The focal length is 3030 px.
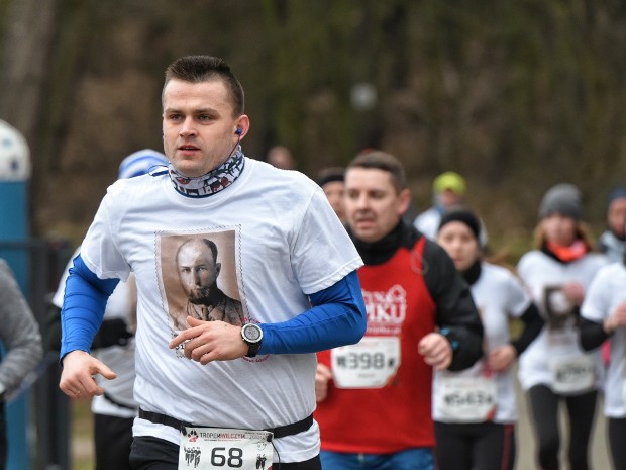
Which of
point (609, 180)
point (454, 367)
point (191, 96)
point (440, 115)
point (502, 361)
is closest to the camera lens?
point (191, 96)

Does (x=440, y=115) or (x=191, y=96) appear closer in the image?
(x=191, y=96)

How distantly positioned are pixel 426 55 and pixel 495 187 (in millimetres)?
12451

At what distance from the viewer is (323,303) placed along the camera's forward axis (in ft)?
29.5

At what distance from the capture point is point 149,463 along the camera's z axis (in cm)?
903

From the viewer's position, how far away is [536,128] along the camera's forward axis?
2003 inches

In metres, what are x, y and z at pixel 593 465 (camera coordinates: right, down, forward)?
(2.09, 1.72, 22.60)

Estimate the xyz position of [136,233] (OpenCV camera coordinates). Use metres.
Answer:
(-0.52, 0.00, 9.00)

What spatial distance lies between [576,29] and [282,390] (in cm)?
3216

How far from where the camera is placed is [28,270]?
62.6ft

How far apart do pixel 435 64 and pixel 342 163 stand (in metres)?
2.69

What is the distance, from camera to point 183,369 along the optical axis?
8840mm

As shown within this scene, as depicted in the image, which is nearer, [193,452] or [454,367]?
[193,452]

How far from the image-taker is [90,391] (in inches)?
336

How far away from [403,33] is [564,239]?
31.4 metres

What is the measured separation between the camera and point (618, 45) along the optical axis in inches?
1620

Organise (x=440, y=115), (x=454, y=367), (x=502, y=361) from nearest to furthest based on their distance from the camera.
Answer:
(x=454, y=367) < (x=502, y=361) < (x=440, y=115)

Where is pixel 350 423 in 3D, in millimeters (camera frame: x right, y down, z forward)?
(156, 776, 12517)

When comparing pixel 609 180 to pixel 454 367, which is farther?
pixel 609 180

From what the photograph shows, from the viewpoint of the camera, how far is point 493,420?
15172 mm

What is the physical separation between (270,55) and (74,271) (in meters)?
38.0

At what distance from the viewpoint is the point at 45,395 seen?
19.0 m

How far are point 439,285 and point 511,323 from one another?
24.5 metres
